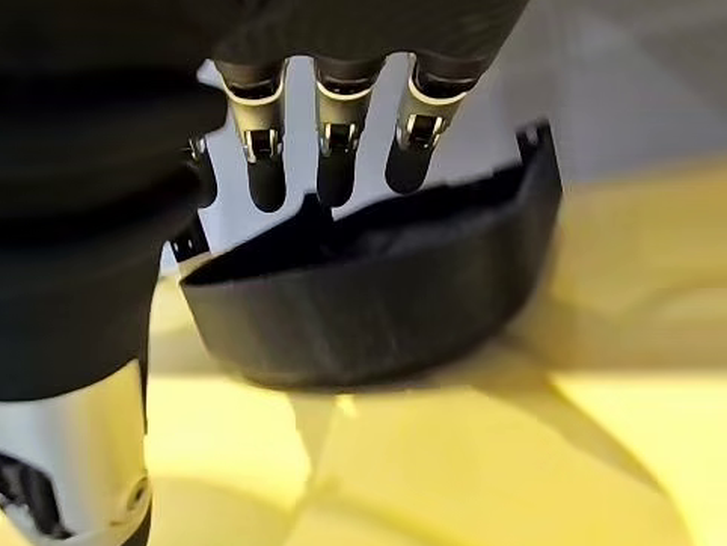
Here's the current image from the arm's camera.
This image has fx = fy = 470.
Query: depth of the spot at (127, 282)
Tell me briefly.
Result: Seen from the camera, the spot at (127, 282) lies at a depth of 2.7 inches.
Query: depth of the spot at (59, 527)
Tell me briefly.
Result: Seen from the camera, the spot at (59, 527) lies at a depth of 3.3 inches.
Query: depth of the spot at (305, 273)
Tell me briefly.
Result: Seen from the camera, the spot at (305, 273) lies at a depth of 7.2 inches.
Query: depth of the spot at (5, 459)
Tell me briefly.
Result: Seen from the camera, the spot at (5, 459) lies at a depth of 3.1 inches.
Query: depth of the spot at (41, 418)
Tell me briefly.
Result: Seen from the camera, the spot at (41, 418) lies at a depth of 3.0 inches.
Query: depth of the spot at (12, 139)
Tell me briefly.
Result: Seen from the camera, the spot at (12, 139) lies at a depth of 1.9 inches.
